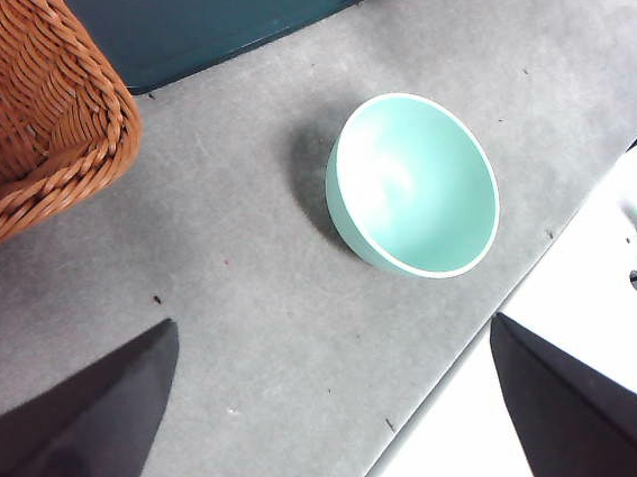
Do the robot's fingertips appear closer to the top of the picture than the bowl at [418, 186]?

no

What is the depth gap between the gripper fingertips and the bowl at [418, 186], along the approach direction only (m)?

0.254 metres

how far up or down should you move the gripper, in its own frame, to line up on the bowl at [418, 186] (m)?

down by 0.046 metres

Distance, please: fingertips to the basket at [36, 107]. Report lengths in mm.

216 millimetres

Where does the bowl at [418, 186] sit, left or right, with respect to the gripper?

right

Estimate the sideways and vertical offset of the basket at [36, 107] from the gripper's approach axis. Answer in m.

left by 0.151 metres and up by 0.029 metres

